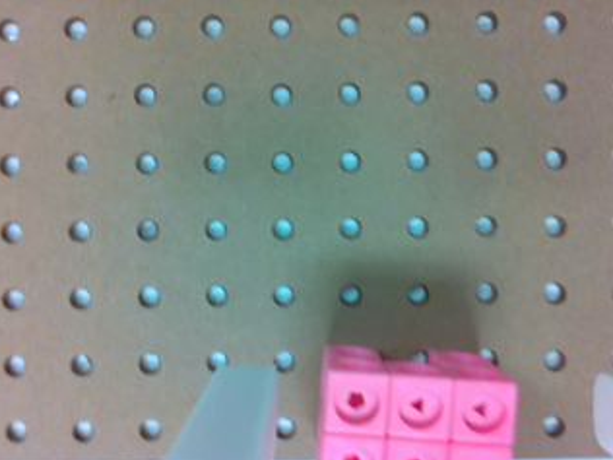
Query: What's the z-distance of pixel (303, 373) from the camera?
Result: 0.224 meters
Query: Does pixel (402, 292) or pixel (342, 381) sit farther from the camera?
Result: pixel (402, 292)
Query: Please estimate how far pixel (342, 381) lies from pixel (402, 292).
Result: 0.051 meters
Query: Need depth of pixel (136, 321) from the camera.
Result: 0.224 meters
